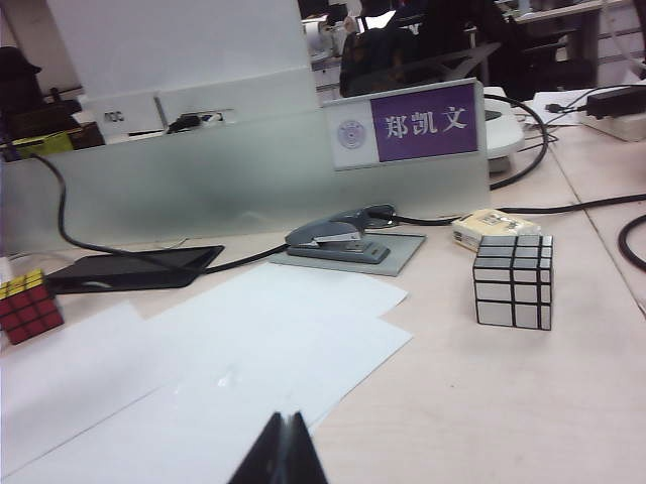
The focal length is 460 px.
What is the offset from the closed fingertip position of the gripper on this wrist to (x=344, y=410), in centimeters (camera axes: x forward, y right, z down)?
(24.3, 2.1, 8.9)

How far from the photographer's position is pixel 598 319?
370 millimetres

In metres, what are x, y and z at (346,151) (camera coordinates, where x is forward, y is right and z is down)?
(0.592, 0.023, -0.115)

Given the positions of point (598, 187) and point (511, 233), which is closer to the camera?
point (511, 233)

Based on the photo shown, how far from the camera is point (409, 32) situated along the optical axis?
2.720 meters

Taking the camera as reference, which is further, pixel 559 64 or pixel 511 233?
pixel 559 64

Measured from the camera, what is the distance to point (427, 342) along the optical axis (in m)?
0.387

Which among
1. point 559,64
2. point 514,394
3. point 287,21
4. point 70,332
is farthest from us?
point 559,64

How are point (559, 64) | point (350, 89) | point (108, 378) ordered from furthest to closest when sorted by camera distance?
point (559, 64), point (350, 89), point (108, 378)

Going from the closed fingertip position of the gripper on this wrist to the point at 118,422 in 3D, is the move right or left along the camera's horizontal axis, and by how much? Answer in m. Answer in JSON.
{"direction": "left", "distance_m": 0.164}

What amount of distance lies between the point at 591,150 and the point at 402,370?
0.542 metres

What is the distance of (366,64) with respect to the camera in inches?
113.07

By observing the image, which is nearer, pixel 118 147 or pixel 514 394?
pixel 514 394

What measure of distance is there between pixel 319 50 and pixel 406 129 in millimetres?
3391

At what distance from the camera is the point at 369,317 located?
43.8cm

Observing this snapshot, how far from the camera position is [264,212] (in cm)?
67.7

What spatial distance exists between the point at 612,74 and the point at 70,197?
3664 mm

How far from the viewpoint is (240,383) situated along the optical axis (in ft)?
1.281

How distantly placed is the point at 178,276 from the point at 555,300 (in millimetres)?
439

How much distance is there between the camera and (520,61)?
297.1 centimetres

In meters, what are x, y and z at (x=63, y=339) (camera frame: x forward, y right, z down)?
(0.524, -0.302, 0.112)

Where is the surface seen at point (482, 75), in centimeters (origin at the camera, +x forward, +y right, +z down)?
(293.7, 98.0, -105.4)

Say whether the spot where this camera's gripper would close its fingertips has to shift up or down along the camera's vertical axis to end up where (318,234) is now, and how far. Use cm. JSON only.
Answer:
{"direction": "up", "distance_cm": 4.4}

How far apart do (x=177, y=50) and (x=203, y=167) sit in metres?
0.244

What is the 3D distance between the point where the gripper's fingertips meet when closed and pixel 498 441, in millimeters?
243

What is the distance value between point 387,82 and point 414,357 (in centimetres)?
55.4

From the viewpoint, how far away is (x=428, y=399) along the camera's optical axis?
0.331 metres
